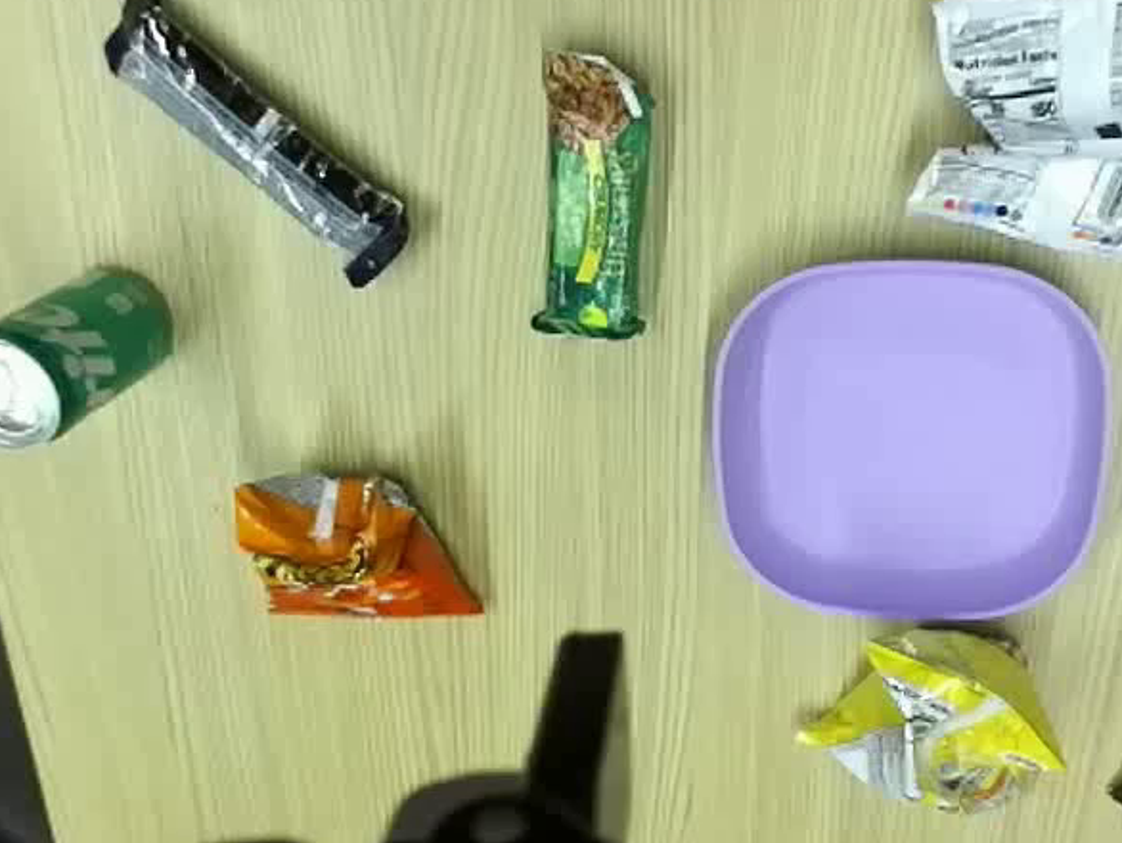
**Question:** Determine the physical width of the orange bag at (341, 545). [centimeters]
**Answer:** 9.8 cm wide.

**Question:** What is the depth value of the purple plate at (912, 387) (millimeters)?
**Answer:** Close to 673 mm.

